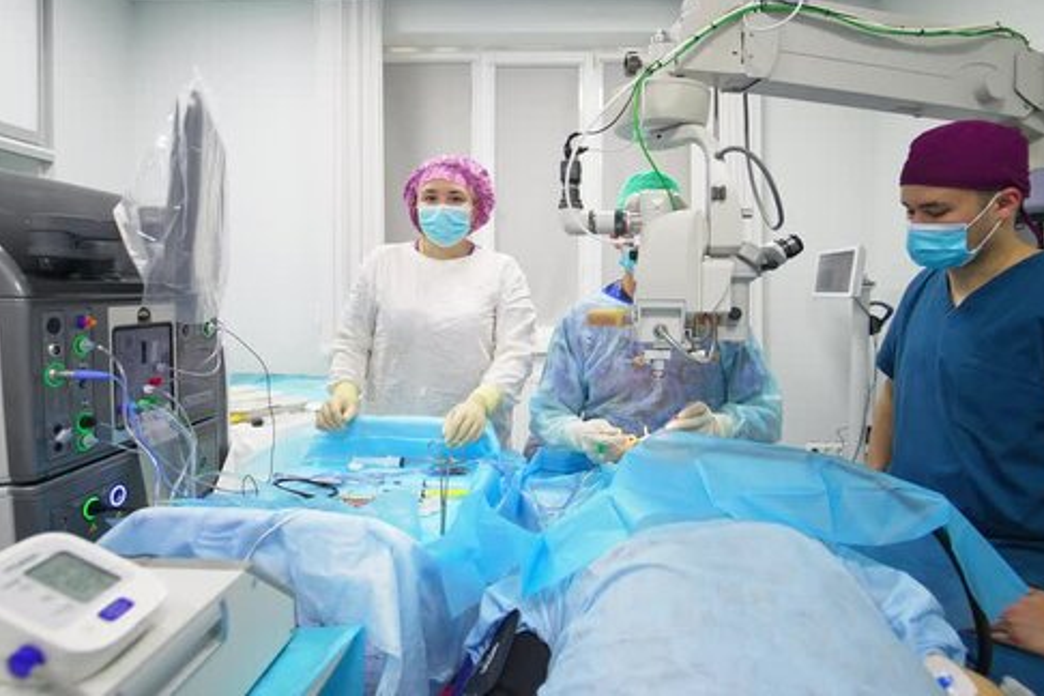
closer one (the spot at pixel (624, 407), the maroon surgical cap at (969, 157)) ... maroon surgical cap at (969, 157)
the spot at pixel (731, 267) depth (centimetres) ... 119.7
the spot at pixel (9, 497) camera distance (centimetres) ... 100.3
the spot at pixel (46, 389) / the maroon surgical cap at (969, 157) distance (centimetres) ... 148.9
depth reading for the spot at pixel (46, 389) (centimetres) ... 103.4
